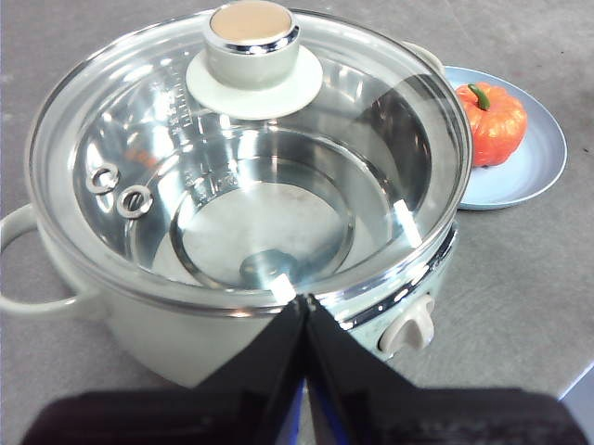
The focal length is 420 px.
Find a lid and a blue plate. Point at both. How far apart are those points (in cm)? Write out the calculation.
Lid: at (192, 203), depth ≈ 33.0 cm
Blue plate: at (502, 185), depth ≈ 39.8 cm
Gap in the image plane ≈ 27.4 cm
Depth gap = 39.8 - 33.0 = 6.8 cm
Distance = √(gap in the image plane² + depth gap²) = √(27.4² + 6.8²) = 28.2 cm
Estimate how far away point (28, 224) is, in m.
0.223
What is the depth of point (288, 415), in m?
0.097
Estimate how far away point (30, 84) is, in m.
0.482
